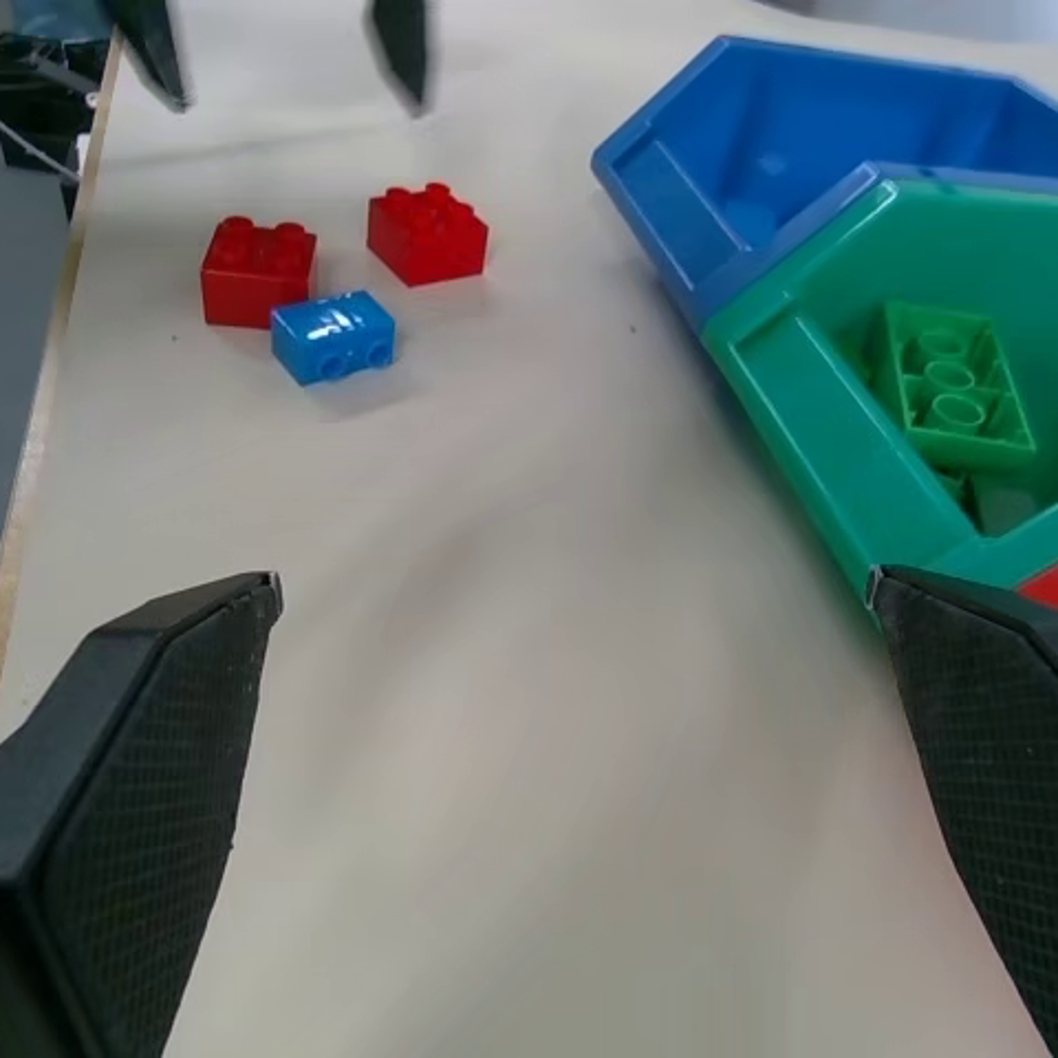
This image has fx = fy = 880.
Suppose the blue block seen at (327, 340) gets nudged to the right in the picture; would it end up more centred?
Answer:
yes
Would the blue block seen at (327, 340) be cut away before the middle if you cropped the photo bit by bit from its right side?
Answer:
no
